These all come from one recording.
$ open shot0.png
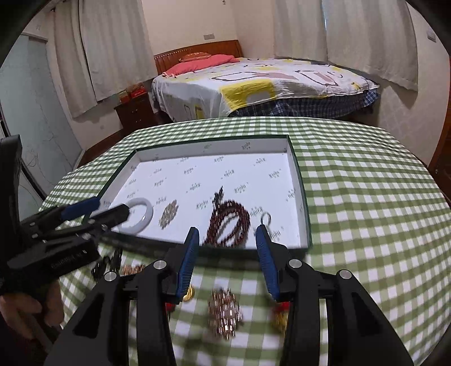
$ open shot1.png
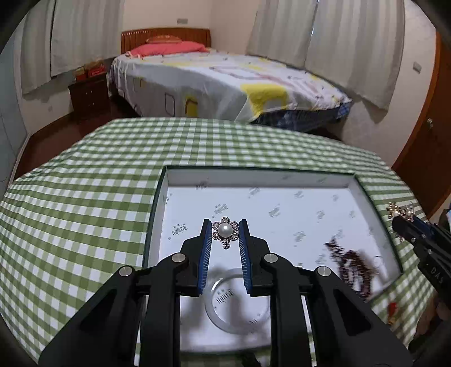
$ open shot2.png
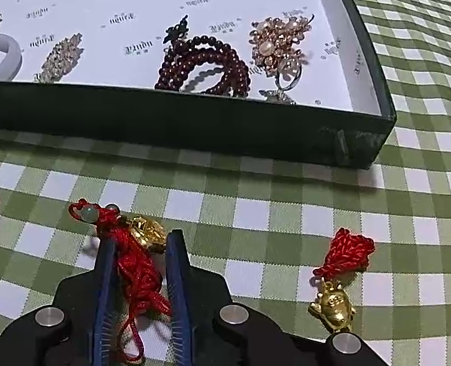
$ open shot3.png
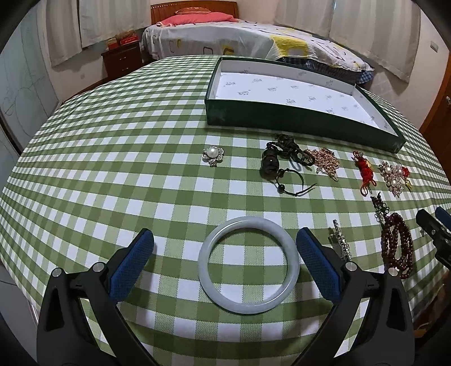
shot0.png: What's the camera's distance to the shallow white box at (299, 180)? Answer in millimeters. 204
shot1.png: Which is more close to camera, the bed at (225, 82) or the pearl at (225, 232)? pearl
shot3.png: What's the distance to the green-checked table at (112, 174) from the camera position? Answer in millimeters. 152
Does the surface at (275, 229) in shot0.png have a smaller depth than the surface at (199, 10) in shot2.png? Yes
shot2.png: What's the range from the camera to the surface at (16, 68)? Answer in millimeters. 194
